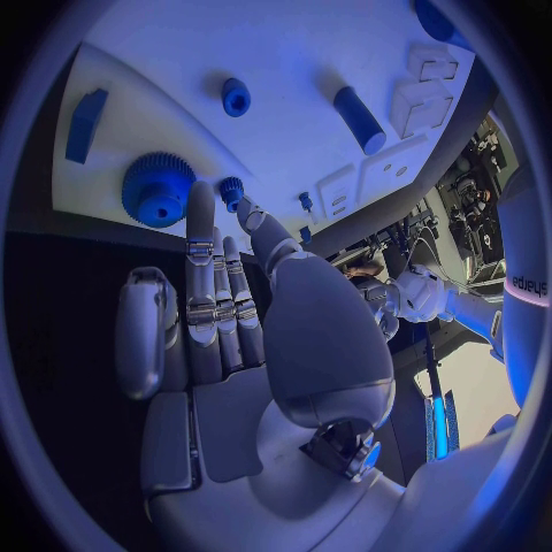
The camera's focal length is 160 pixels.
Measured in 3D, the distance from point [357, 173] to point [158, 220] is 22.7 centimeters.
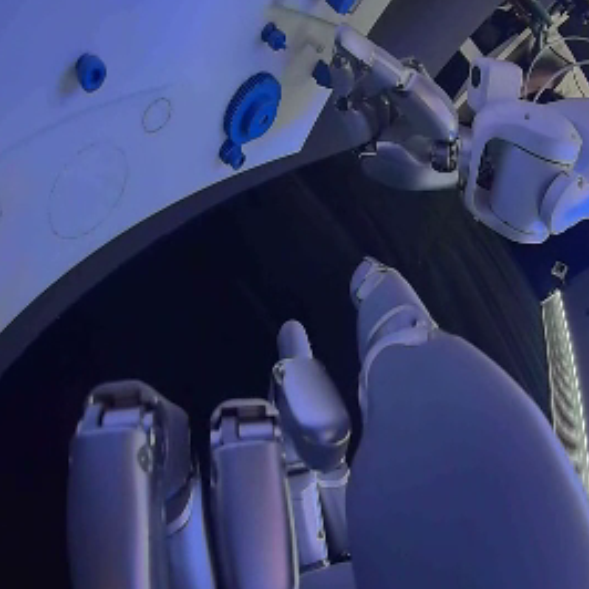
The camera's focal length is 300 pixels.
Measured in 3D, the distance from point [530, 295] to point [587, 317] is 53.8 centimeters.
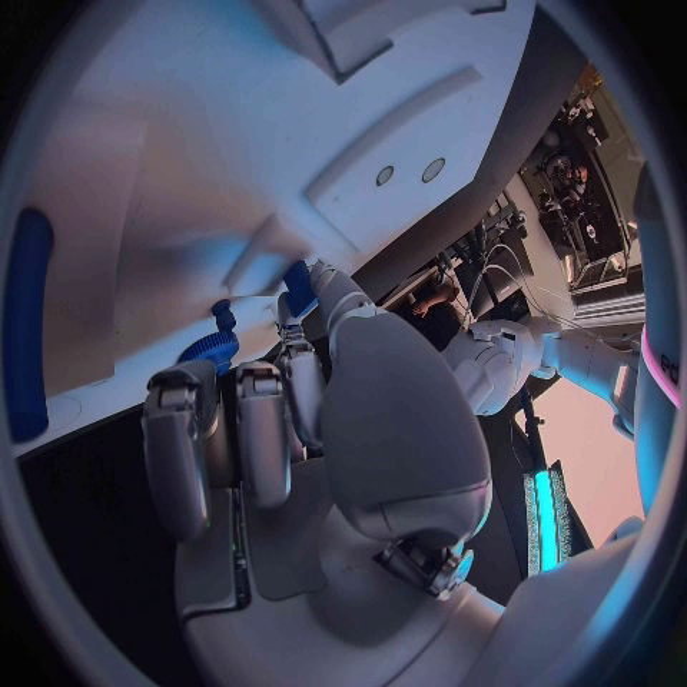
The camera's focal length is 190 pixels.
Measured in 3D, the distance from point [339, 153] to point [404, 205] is 8.6 centimeters.
